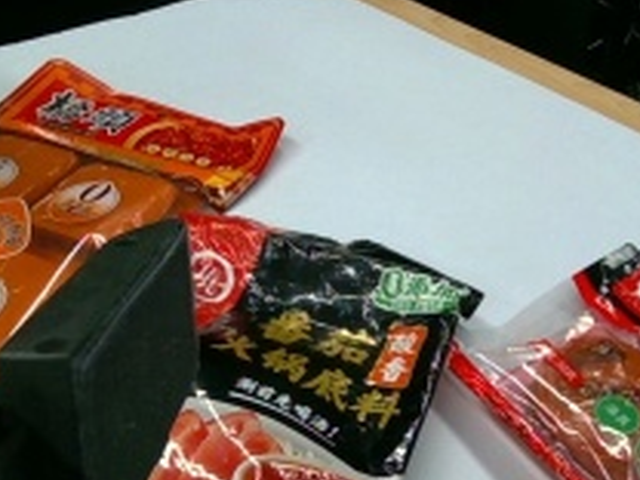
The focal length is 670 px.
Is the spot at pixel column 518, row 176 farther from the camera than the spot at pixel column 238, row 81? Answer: No
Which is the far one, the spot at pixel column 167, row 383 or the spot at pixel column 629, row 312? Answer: The spot at pixel column 629, row 312
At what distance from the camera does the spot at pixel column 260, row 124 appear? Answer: 43 centimeters
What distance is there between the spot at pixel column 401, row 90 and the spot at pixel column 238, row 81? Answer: 12 centimeters
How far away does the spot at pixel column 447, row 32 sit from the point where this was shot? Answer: 59 centimeters
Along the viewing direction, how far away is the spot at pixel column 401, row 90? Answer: 49 centimeters
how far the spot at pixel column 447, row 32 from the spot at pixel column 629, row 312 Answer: 36 centimeters
